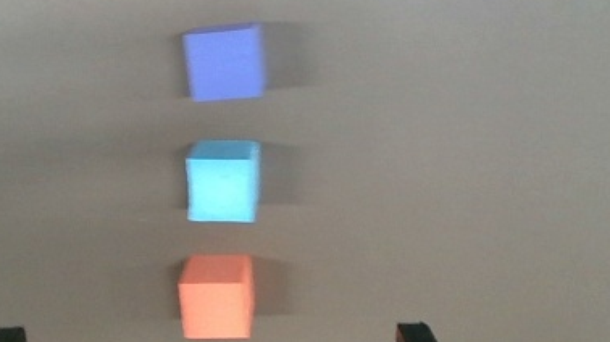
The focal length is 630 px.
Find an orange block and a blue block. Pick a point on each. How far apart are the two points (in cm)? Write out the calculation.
Orange block: pixel (215, 286), depth ≈ 60.7 cm
Blue block: pixel (223, 168), depth ≈ 57.0 cm
Offset in the image plane ≈ 11.9 cm
Depth offset = 60.7 - 57.0 = 3.7 cm
Straight-line distance = √(offset in the image plane² + depth offset²) = √(11.9² + 3.7²) = 12.5 cm
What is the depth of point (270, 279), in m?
0.664
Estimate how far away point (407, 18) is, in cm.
57.9
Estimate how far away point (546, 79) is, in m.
0.579
